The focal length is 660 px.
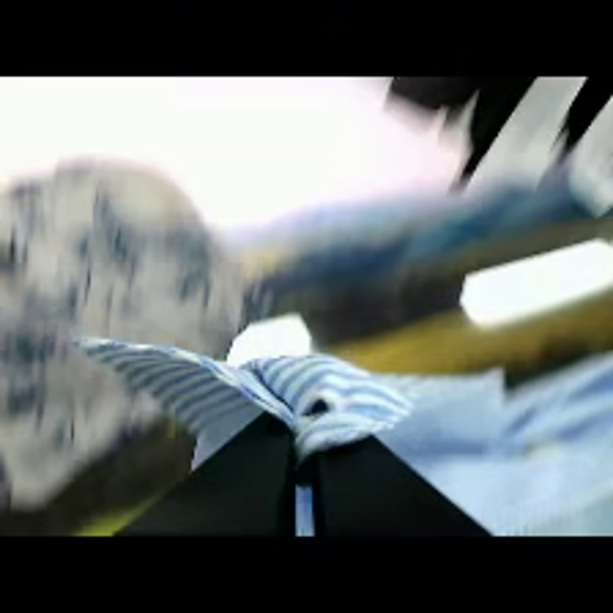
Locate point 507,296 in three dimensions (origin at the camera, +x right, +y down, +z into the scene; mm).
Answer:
(292, -27, 863)

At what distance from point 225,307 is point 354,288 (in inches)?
6.52

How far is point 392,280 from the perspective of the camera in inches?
32.30

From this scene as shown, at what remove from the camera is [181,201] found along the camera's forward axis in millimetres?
781

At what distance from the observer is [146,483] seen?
61.3 cm

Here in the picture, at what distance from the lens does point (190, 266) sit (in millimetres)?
742

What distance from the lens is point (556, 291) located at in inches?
35.21

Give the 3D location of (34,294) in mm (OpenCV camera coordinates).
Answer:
(-257, -24, 672)

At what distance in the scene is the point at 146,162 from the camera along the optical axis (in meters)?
0.79

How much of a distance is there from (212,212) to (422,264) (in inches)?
10.92

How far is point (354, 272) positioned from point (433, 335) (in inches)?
4.84

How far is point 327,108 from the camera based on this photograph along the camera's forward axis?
93.3cm

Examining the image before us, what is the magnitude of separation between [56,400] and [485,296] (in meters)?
0.54

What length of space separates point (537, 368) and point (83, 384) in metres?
0.54

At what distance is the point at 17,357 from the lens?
0.63 meters

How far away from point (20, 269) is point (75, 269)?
0.177 ft

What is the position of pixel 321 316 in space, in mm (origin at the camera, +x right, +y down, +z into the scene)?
(42, -1, 763)

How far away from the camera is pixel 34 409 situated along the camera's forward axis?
615 millimetres
